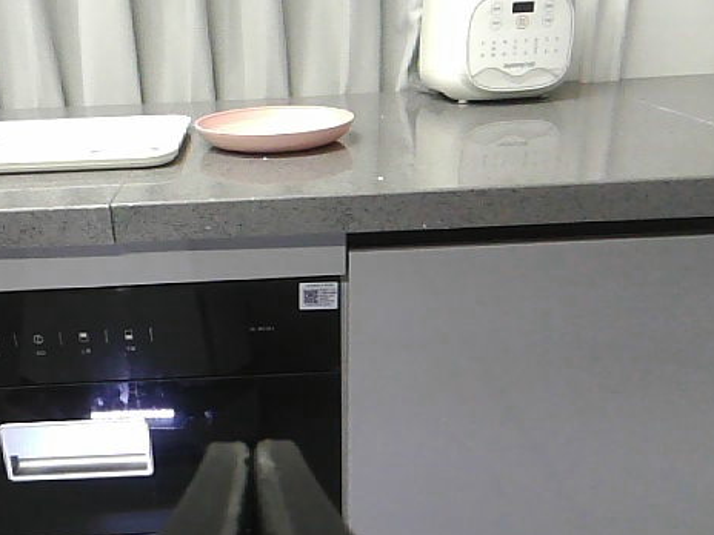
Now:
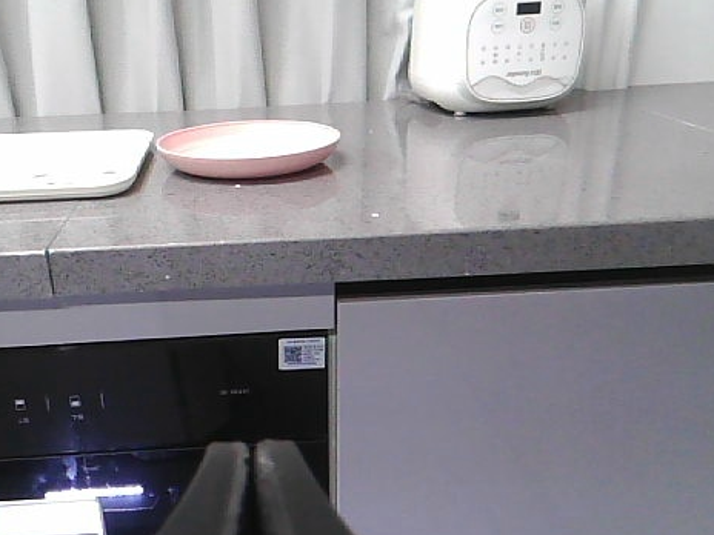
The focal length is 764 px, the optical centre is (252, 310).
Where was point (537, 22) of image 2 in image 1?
[531, 19]
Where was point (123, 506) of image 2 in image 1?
[168, 425]
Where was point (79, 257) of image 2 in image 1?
[136, 210]
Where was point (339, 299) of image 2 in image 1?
[350, 249]
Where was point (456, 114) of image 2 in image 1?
[459, 102]
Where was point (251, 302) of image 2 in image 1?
[276, 250]
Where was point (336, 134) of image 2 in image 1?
[350, 116]
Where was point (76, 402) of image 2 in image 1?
[129, 335]
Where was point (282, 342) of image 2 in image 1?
[302, 285]
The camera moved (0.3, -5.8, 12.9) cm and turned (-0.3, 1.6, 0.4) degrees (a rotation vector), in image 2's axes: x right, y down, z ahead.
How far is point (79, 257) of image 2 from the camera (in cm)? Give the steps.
In image 1: (136, 210)
Lens distortion: small
Without the rotation = (136, 210) rotated by (0.3, -1.6, -0.4) degrees = (113, 206)
Shift in y = 206 − 257 = -51 px
Pixels from centre = 206 − 310 = -104 px
Depth = (focal length × move down − pixels from centre × move ahead) / shift = (764 × (-5.8) − (-104) × 12.9) / (-51) = (-4431.2 − (-1341.6)) / (-51) = -3089.6 / (-51) = 60.6 cm
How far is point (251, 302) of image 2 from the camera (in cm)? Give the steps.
In image 1: (276, 250)
Lens distortion: small
Without the rotation = (276, 250) rotated by (0.3, -1.6, -0.4) degrees = (254, 246)
Shift in y = 246 − 302 = -56 px
Pixels from centre = 246 − 310 = -64 px
Depth = (focal length × move down − pixels from centre × move ahead) / shift = (764 × (-5.8) − (-64) × 12.9) / (-56) = (-4431.2 − (-825.6)) / (-56) = -3605.6 / (-56) = 64.4 cm
